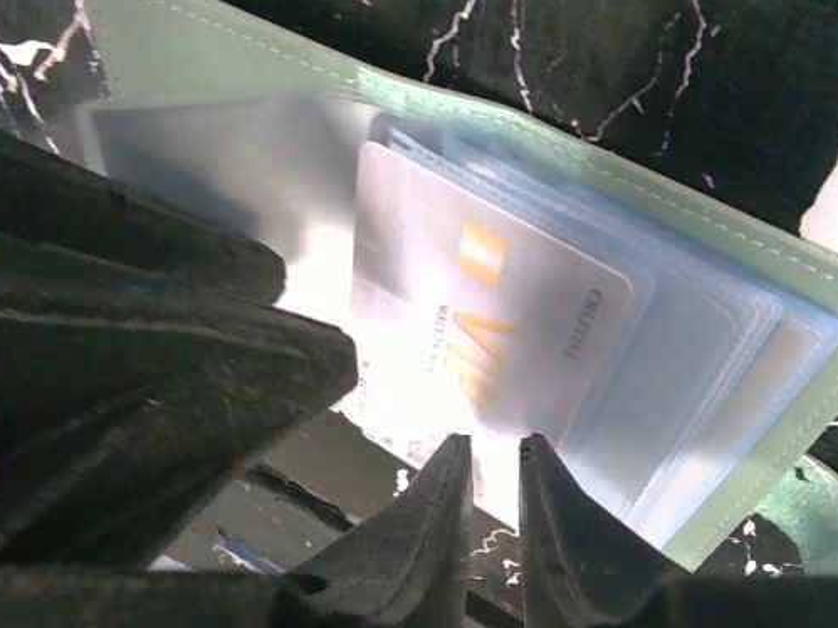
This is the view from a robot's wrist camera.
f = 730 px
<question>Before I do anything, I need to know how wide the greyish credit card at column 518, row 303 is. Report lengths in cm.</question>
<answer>5.4 centimeters.</answer>
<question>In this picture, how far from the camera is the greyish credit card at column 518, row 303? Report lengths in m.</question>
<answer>0.135 meters.</answer>
